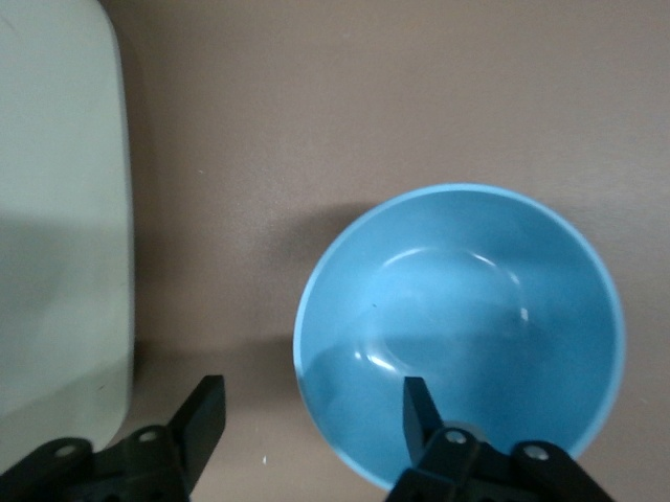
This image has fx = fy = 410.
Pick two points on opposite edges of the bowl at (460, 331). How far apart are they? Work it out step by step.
Real span ~ 13.7 cm
Edges: (293, 355), (620, 303)
Span in pixels = sqrt((620 - 293)**2 + (355 - 303)**2) = 331 px
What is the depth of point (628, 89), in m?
0.214
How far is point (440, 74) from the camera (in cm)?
21.4
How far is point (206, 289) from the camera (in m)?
0.222
